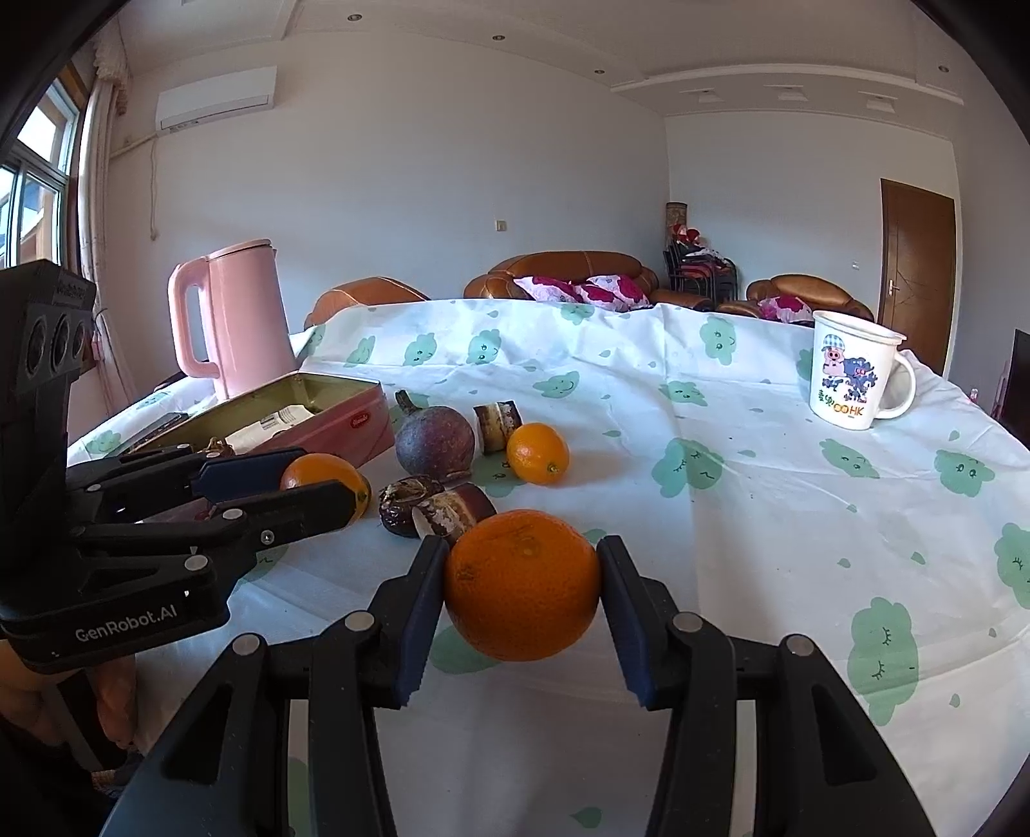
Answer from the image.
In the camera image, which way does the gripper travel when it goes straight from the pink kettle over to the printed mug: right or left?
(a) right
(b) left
a
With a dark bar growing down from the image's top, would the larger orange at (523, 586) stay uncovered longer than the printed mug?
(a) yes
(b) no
a
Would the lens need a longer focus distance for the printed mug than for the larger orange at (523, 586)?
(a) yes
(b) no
a
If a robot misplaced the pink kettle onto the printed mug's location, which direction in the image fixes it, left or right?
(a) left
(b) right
a
